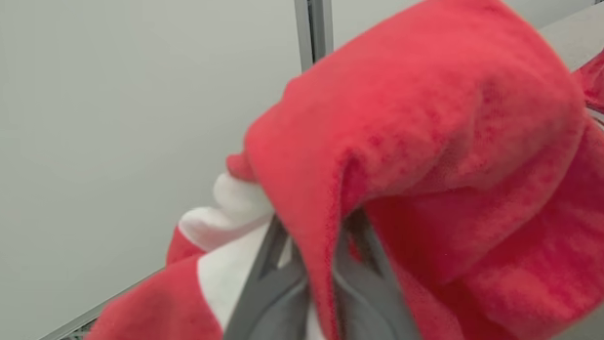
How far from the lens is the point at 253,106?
0.756 m

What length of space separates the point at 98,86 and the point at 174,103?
0.103 m

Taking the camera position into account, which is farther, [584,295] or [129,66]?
[129,66]

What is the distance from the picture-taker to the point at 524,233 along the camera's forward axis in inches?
4.89

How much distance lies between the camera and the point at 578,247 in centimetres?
12.4

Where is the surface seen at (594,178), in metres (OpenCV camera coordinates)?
(0.075, 0.002, 0.117)

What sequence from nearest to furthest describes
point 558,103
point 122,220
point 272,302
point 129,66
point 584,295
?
point 272,302, point 558,103, point 584,295, point 129,66, point 122,220

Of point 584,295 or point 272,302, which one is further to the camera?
point 584,295

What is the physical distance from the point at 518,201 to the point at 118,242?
67.7 cm

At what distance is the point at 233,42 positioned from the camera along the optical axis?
0.692 metres

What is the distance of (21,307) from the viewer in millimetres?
647

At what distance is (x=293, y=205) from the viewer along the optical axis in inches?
3.32

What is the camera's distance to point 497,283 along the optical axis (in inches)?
4.86

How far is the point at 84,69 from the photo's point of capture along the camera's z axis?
0.582 metres

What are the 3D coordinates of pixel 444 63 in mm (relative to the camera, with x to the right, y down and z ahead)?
(28, -21, 93)

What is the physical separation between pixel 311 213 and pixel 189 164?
0.669 meters

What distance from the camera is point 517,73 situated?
9.6 cm

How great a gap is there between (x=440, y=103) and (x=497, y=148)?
0.021 meters

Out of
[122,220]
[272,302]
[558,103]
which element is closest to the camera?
[272,302]

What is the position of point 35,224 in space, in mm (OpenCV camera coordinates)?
(-334, 68, 617)

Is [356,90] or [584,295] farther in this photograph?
[584,295]

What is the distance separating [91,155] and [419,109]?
61.2cm

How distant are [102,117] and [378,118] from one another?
59.7 cm
